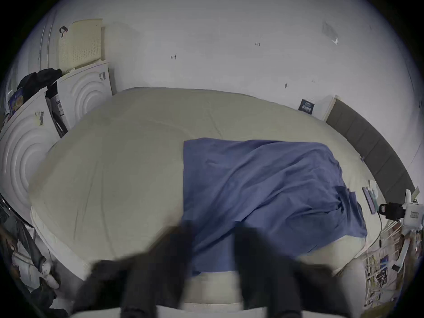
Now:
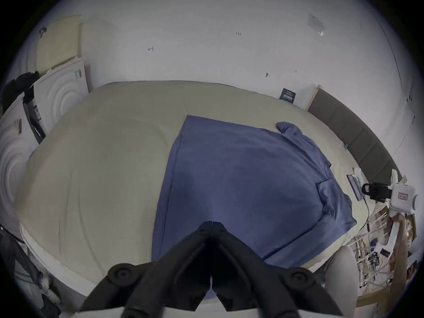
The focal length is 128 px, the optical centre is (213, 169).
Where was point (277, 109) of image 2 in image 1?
[295, 121]
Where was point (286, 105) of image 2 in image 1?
[304, 117]
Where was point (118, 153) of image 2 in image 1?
[142, 156]
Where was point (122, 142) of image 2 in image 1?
[146, 146]
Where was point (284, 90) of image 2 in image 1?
[303, 101]
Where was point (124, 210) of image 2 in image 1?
[144, 209]
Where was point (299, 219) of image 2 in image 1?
[311, 230]
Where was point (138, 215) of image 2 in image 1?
[158, 215]
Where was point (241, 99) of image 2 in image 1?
[261, 110]
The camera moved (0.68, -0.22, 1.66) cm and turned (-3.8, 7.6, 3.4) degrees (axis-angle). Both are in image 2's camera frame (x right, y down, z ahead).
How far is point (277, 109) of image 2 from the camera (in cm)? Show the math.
In image 1: (295, 121)
Lens distortion: too large to triangulate
Depth by eye ≈ 72.7 cm
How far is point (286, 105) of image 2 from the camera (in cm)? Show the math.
In image 1: (304, 117)
Lens distortion: too large to triangulate
Depth by eye ≈ 89.3 cm
